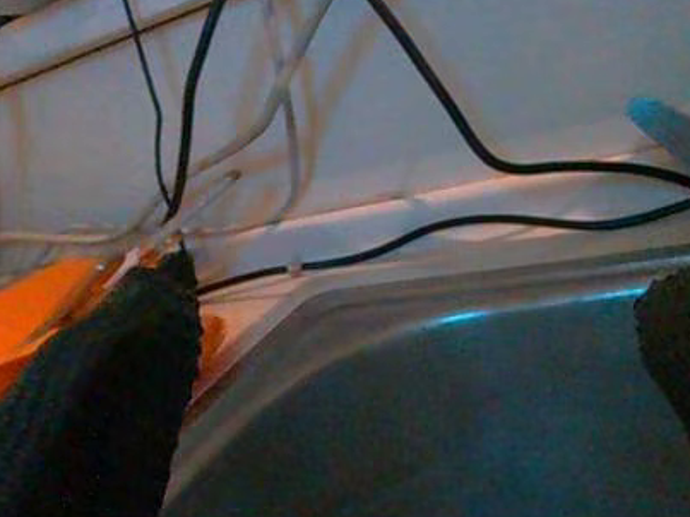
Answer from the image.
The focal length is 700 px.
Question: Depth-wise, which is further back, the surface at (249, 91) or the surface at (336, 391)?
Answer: the surface at (249, 91)

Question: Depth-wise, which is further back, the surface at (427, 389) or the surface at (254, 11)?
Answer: the surface at (254, 11)

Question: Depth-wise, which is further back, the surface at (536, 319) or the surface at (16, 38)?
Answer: the surface at (16, 38)

